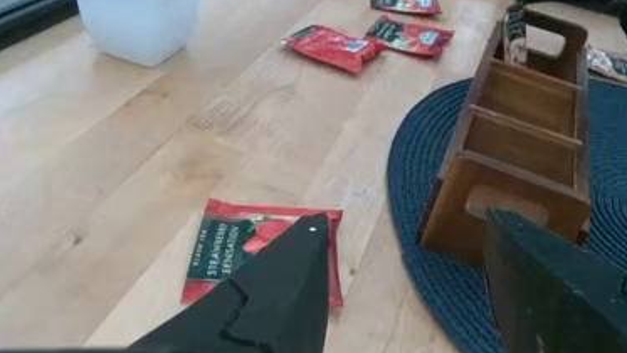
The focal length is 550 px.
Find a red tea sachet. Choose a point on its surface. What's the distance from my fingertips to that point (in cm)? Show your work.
Where the fingertips would meet: pixel (403, 224), depth ≈ 11.0 cm
Red tea sachet: pixel (417, 39), depth ≈ 51.9 cm
Forward = object depth − fingertip depth = 51.9 − 11.0 = 40.9 cm
Right of the fingertips ≈ 5.2 cm
Down from the fingertips ≈ -10.5 cm
Straight-line distance = √(forward² + right² + down²) = √(40.9² + 5.2² + (-10.5)²) = 42.5 cm
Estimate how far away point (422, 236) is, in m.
0.307
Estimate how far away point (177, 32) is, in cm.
41.9
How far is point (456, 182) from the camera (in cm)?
28.7
